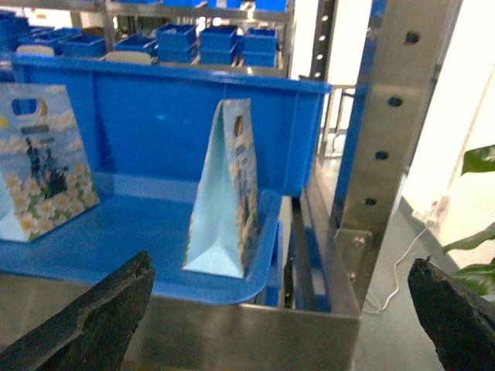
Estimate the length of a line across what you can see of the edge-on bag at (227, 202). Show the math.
Physical size ≈ 17.4 cm
Edge pixels: (216, 274), (245, 99)
Apparent size = √((245 - 216)² + (274 - 99)²) = 177 px
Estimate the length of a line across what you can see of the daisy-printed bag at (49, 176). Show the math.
Physical size ≈ 16.5 cm
Edge pixels: (49, 85), (49, 231)
Apparent size = 231 - 85 = 146 px
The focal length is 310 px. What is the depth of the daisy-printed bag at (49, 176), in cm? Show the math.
Depth = focal length × physical size / apparent size = 310 × 16.5 / 146 = 35.0 cm
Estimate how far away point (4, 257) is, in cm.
29.1
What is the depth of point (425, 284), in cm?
9.2
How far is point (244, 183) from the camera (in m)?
0.314
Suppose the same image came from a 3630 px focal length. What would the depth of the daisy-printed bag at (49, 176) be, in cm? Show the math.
Depth = focal length × physical size / apparent size = 3630 × 16.5 / 146 = 410.2 cm
